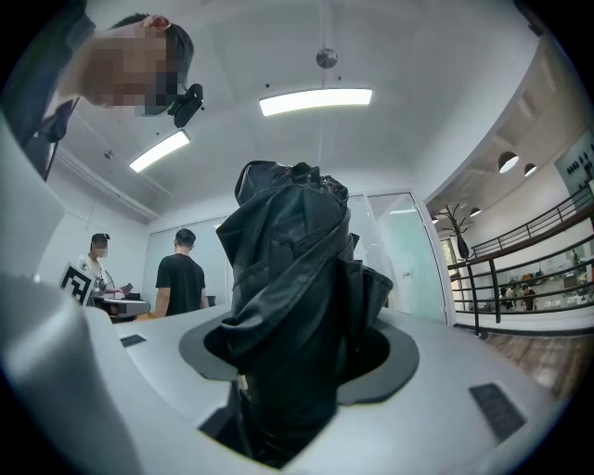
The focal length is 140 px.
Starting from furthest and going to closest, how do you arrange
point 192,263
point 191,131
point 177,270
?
point 191,131
point 192,263
point 177,270

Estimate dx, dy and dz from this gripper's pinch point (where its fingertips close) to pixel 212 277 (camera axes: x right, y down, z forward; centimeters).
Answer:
(-114.0, 53.1, 154.6)

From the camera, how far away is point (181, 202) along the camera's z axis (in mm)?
2167

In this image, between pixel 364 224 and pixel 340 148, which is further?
pixel 340 148

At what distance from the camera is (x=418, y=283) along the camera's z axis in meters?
1.369

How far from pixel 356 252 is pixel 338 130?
1872 mm

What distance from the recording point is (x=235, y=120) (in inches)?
66.21

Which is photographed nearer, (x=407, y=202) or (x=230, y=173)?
(x=407, y=202)

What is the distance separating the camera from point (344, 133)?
1.905 meters

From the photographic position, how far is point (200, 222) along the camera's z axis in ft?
6.441

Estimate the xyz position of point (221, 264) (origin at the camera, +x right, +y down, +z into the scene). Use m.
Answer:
(-1.017, 0.408, 1.699)

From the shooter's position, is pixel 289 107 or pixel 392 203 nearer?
pixel 289 107

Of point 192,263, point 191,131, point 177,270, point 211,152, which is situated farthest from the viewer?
point 211,152

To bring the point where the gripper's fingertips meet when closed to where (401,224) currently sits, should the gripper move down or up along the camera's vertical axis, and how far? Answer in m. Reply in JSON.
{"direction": "up", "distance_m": 0.173}

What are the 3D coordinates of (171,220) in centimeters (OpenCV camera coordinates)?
(-235.4, -25.4, 207.3)

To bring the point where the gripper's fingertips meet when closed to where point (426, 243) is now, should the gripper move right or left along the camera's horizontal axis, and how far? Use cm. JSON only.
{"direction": "right", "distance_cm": 171.7}

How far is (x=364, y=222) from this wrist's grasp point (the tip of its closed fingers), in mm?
1762

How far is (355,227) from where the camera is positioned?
5.381ft

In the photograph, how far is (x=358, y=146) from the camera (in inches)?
82.07

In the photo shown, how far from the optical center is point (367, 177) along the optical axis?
187.3cm

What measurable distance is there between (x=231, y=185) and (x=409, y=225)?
273.8 cm

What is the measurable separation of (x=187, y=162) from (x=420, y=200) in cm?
398.5

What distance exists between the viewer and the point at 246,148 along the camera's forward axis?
211.1cm

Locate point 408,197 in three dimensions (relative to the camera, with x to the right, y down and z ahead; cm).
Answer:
(164.0, -54.9, 174.0)

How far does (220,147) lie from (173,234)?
5.637ft

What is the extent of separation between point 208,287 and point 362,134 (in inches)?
128.91

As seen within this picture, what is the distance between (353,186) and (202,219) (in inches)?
91.24
